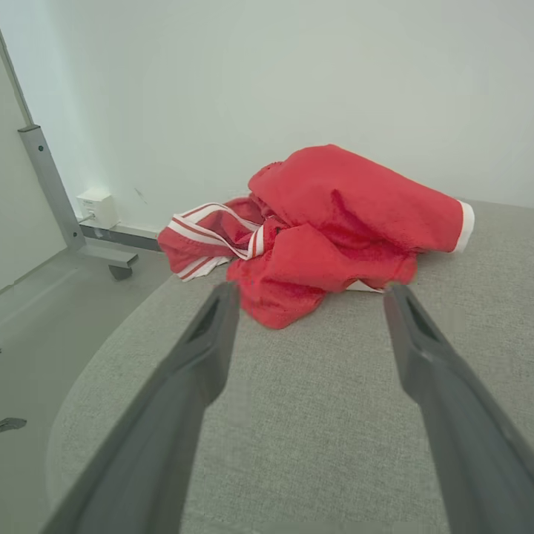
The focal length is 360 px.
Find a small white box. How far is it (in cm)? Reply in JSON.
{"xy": [96, 201], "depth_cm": 93.3}
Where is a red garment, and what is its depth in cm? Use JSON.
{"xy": [333, 223], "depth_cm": 32.4}
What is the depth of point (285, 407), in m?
0.255
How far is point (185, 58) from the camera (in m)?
0.710
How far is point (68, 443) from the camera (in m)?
0.264
